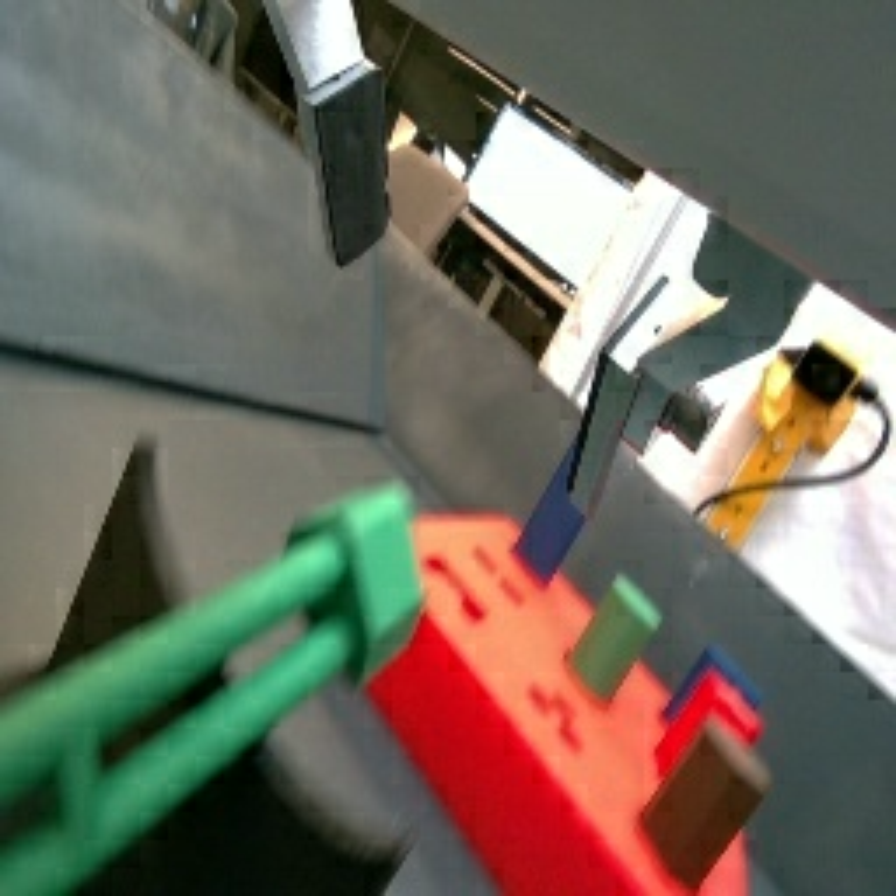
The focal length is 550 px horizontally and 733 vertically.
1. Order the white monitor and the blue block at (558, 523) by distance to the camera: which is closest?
The blue block
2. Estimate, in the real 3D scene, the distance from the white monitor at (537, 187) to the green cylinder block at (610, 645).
Approx. 1958 mm
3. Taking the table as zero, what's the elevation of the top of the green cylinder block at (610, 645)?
Approx. 98 mm
